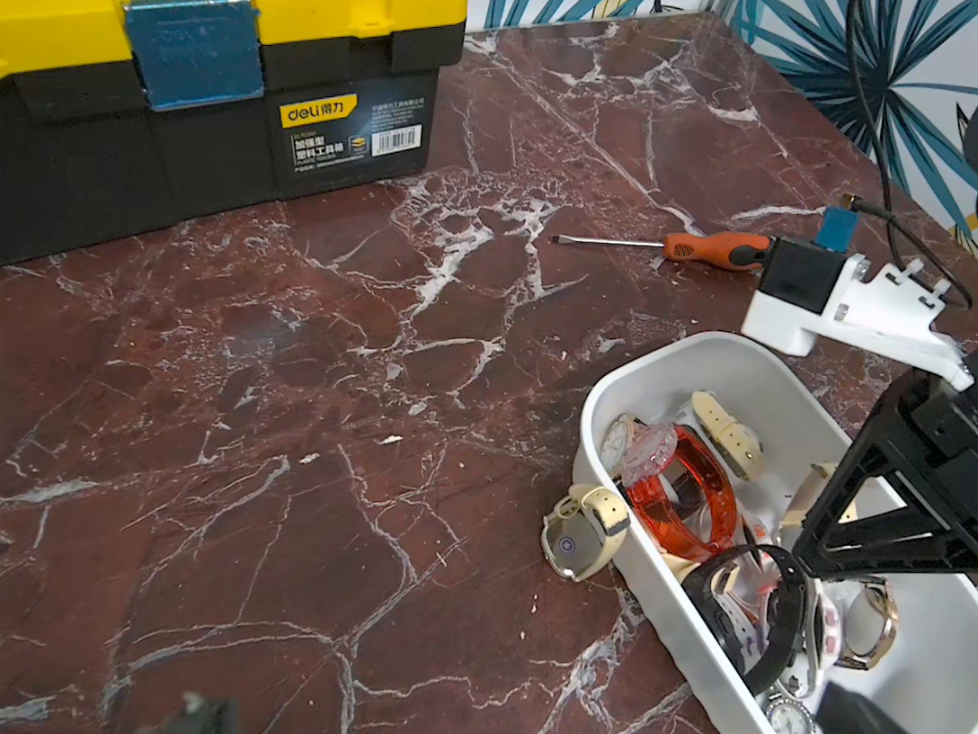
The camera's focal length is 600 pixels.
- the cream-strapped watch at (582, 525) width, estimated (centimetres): 4
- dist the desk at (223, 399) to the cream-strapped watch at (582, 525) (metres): 0.23
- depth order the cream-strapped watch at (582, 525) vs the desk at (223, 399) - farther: desk
